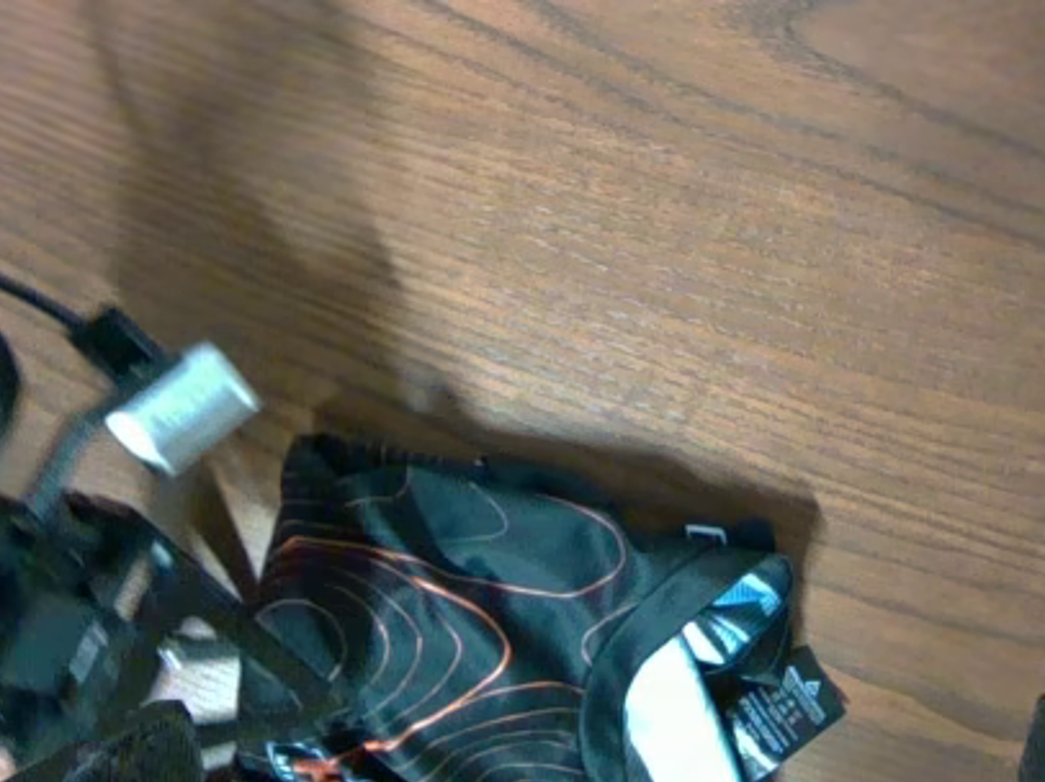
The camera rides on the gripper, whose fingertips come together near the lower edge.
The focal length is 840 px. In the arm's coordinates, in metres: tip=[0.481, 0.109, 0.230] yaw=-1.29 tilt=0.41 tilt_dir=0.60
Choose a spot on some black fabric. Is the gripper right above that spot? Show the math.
Black fabric: at (467, 595)
Spot straight below the gripper: (686, 530)
Offset right in the image: about -0.078 m
Offset up in the image: about -0.023 m
Image right, in the arm's axes = (cos(yaw), sin(yaw)) = (cos(-1.29), sin(-1.29)) = (0.277, -0.961)
Image up, in the arm's axes = (-sin(yaw), cos(yaw)) = (0.961, 0.277)
Move = offset right * image right + offset up * image up = -0.078 * (0.277, -0.961) + (-0.023) * (0.961, 0.277) = (-0.044, 0.069) m
Target = tip + move = (0.481, 0.109) + (-0.044, 0.069) = (0.437, 0.178) m
Length of the move = sqrt((-0.044)^2 + 0.069^2) = 0.082 m
Lined up (within 0.02 m)? 0.082 >= 0.02, so no
